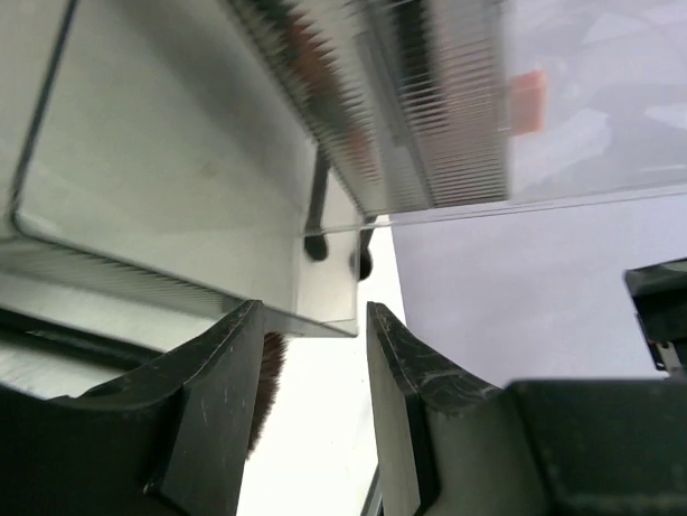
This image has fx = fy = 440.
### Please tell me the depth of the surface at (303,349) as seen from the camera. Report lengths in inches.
13.6

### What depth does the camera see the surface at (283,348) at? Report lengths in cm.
30.0

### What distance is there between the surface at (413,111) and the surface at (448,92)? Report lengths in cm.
2.0

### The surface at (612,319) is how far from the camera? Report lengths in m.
0.666

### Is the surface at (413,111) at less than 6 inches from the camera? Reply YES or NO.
NO

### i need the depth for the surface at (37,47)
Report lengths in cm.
15.7

